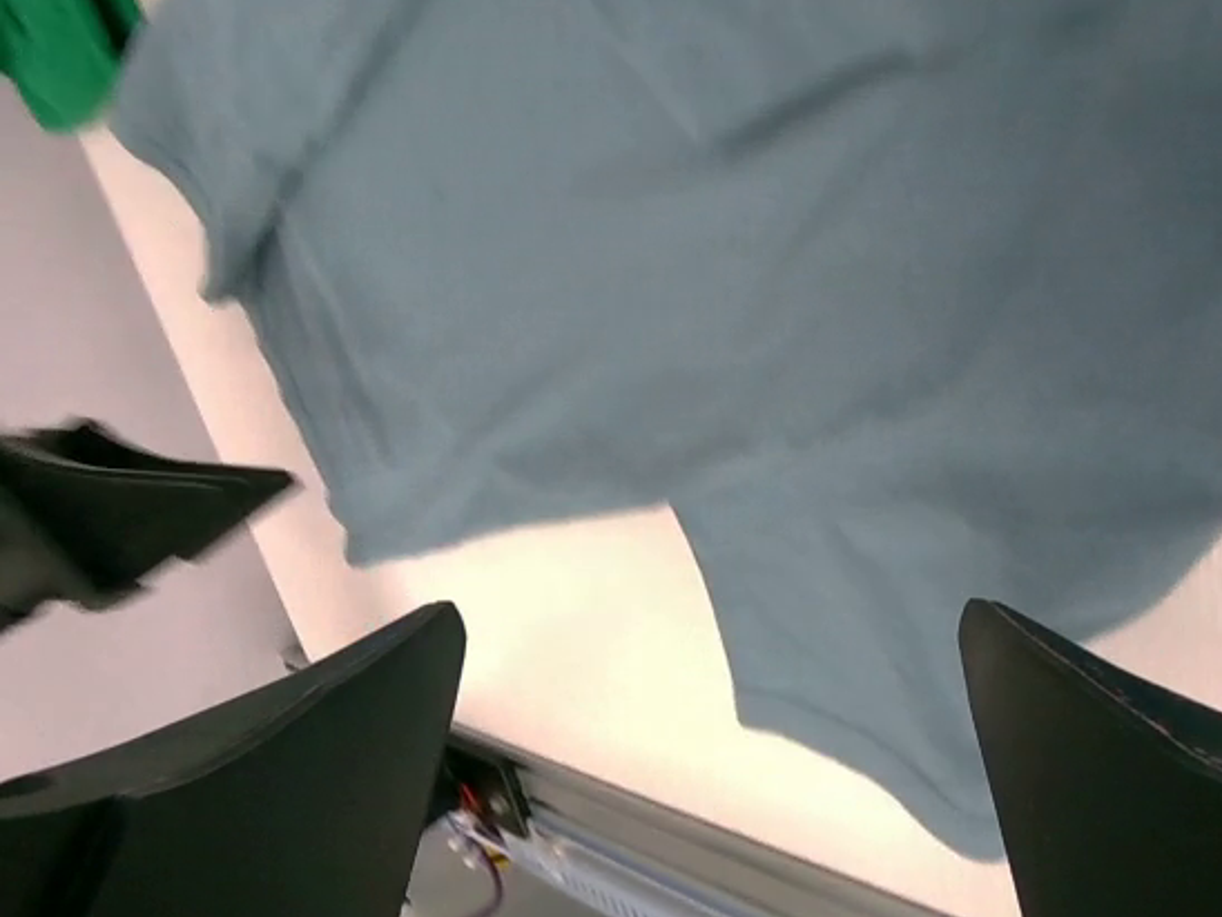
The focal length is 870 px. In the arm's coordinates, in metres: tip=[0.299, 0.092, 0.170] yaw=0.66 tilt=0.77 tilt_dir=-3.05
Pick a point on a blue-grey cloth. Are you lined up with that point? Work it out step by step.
Blue-grey cloth: pixel (899, 273)
Where the gripper would land if lowered vertically: (1051, 377)
Offset right in the image: about -0.053 m
Offset up in the image: about 0.022 m
Image right, in the arm's axes = (cos(yaw), sin(yaw)) = (cos(0.66), sin(0.66)) = (0.790, 0.613)
Image up, in the arm's axes = (-sin(yaw), cos(yaw)) = (-0.613, 0.790)
Move = offset right * image right + offset up * image up = -0.053 * (0.790, 0.613) + 0.022 * (-0.613, 0.790) = (-0.055, -0.015) m
New position = tip + move = (0.299, 0.092) + (-0.055, -0.015) = (0.244, 0.077) m
Distance to move = sqrt((-0.055)^2 + (-0.015)^2) = 0.057 m
Lined up (within 0.02 m)? 0.057 >= 0.02, so no
